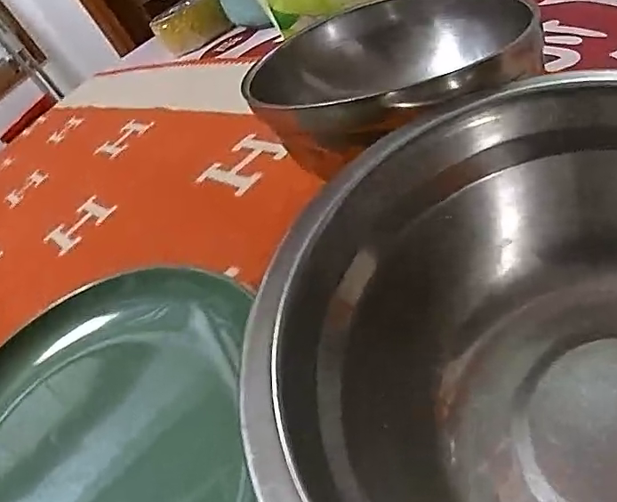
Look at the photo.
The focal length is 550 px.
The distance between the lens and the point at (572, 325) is 128 mm.
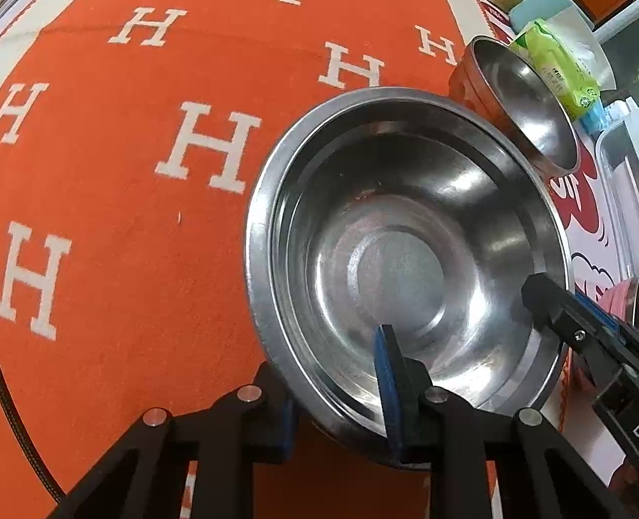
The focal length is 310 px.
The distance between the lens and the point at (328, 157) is 118 mm.
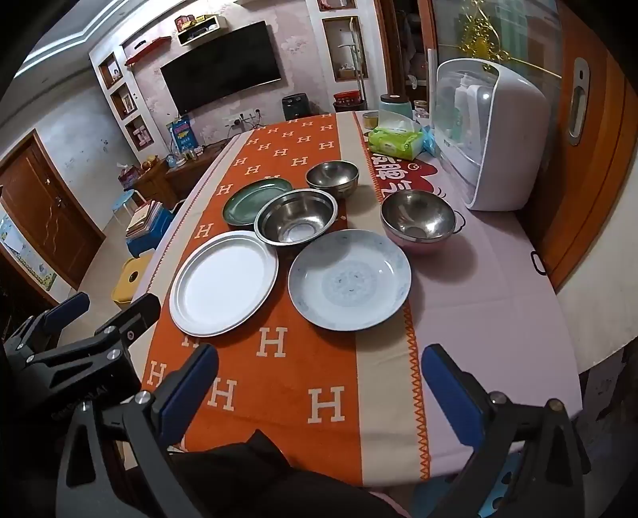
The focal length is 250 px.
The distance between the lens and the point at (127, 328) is 96 mm.
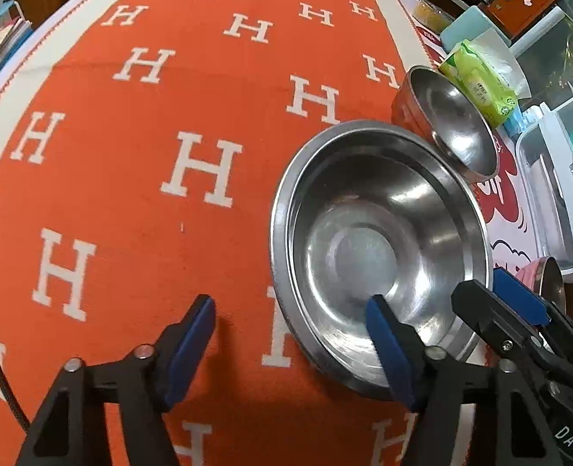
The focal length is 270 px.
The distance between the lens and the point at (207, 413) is 118 mm.
